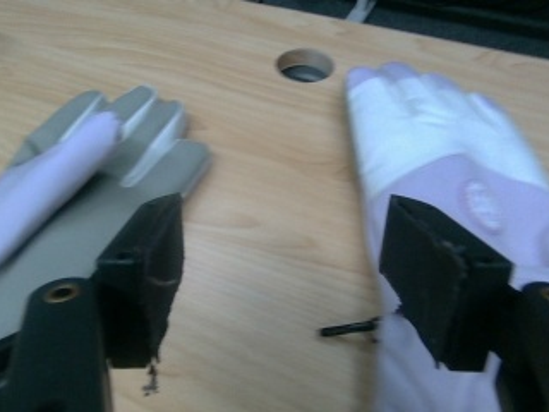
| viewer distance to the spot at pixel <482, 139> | 226 mm |
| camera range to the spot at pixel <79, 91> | 294 mm |
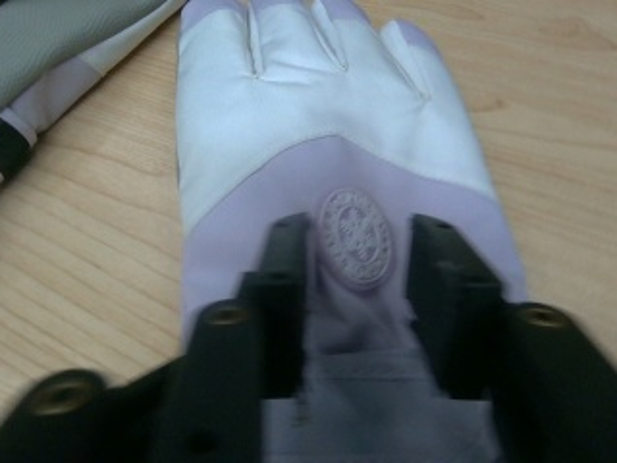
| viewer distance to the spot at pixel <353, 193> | 109 mm |
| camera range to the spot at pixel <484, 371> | 73 mm |
